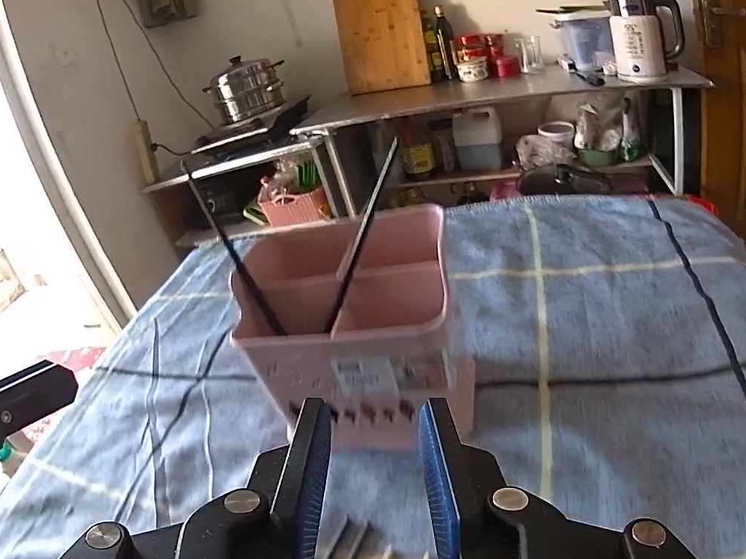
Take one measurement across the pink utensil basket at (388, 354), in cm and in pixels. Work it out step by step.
Real size ≈ 17.2 cm
Edges: (326, 223), (373, 448)
Size in pixels = √((373 - 326)² + (448 - 223)²) = 230 px
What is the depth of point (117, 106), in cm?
135.9
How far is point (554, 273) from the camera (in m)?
0.443
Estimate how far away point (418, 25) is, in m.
1.346
